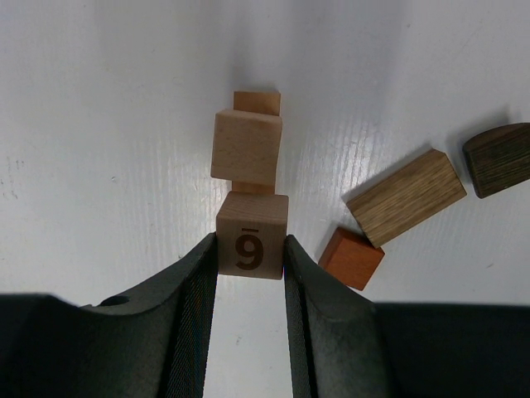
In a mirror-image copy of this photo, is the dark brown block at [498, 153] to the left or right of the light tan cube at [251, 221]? left
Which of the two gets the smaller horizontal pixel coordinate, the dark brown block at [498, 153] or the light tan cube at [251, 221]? the light tan cube
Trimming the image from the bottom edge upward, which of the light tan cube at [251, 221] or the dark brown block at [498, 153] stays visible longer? the dark brown block
